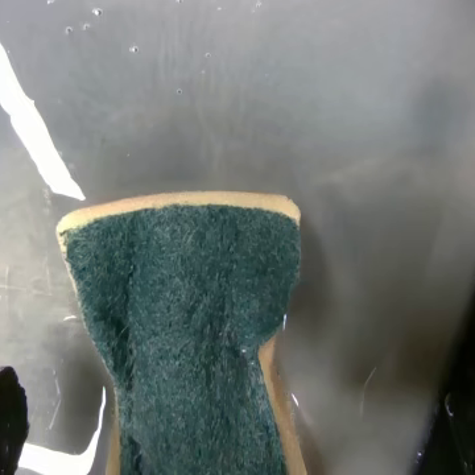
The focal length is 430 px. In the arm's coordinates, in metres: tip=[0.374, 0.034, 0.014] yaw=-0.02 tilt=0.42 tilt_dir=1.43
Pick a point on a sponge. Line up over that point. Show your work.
Sponge: pixel (182, 257)
Where the gripper would land: (234, 390)
Offset right in the picture ~ -0.012 m
Offset up in the picture ~ 0.031 m
Picture right, in the arm's axes = (cos(yaw), sin(yaw)) = (cos(-0.02), sin(-0.02)) = (1.000, -0.020)
Picture up, in the arm's axes = (-sin(yaw), cos(yaw)) = (0.020, 1.000)
Move = offset right * picture right + offset up * picture up = -0.012 * (1.000, -0.020) + 0.031 * (0.020, 1.000) = (-0.011, 0.031) m
Target = tip + move = (0.374, 0.034) + (-0.011, 0.031) = (0.363, 0.065) m
Distance to move = sqrt((-0.011)**2 + 0.031**2) = 0.033 m
Lined up before the move (within 0.02 m)? 0.033 >= 0.02, so no
